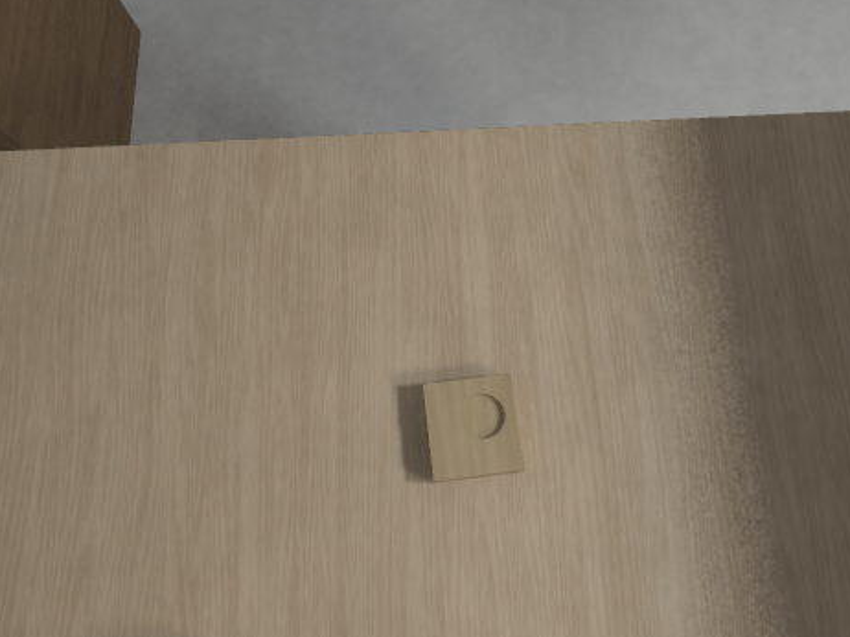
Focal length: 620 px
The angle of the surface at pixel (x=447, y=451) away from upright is 90°.
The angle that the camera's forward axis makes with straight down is 19°.
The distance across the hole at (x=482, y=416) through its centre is 0.036 m.
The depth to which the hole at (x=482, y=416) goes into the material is 0.004 m.
